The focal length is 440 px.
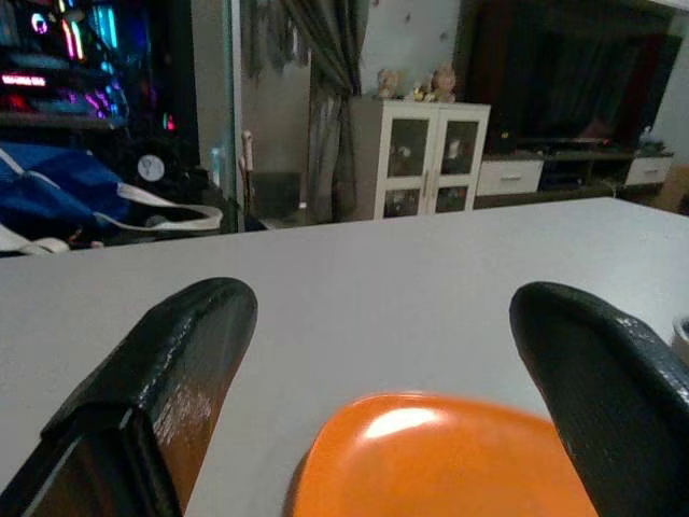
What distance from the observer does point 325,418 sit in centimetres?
28.5

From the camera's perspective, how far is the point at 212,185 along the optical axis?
899 mm

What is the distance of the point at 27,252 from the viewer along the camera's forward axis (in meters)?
0.53

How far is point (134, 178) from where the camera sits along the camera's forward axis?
0.79 m

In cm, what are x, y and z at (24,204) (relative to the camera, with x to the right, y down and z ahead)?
(-43.6, -7.4, 58.3)

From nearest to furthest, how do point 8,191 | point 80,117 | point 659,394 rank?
point 659,394 < point 8,191 < point 80,117

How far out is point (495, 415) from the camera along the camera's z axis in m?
0.29

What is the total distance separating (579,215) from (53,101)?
1114 millimetres

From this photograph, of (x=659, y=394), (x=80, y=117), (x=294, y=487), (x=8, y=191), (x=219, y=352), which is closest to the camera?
(x=659, y=394)

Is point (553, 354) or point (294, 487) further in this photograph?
point (294, 487)

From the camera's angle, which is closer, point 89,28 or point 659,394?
point 659,394

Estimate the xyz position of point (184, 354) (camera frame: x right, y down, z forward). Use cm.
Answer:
(-2.5, 1.5, 6.8)

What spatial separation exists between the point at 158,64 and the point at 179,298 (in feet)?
3.34

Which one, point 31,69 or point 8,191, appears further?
point 31,69

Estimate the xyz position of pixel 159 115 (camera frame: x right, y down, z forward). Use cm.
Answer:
(-41.9, -31.8, 96.6)

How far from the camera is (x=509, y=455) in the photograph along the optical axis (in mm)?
265

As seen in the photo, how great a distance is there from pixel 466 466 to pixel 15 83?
109.4 cm

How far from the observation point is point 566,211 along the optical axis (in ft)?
2.91

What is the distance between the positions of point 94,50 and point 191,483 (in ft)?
3.58

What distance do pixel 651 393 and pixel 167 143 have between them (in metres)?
0.89

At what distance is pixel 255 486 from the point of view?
0.23 metres

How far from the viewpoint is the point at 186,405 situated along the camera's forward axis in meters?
0.07

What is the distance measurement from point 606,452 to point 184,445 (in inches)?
2.68
